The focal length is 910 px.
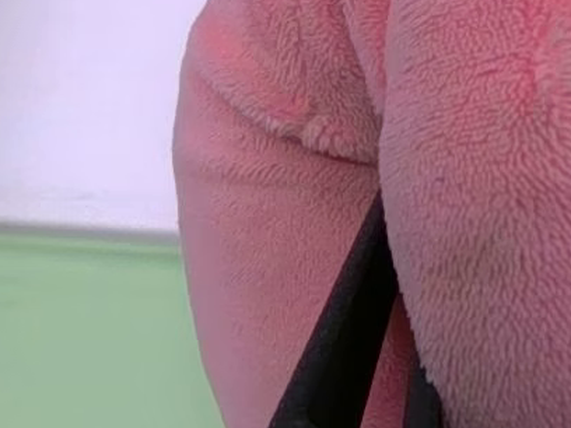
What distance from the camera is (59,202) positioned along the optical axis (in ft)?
1.307

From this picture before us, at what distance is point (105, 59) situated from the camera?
1.339 ft

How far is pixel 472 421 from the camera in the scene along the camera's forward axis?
0.261ft

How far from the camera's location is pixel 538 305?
7.5cm

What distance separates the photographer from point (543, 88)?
75 mm

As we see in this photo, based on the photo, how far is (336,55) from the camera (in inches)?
4.26

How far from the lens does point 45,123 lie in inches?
16.17

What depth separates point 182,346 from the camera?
0.365 m

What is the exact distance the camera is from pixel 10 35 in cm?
42.6
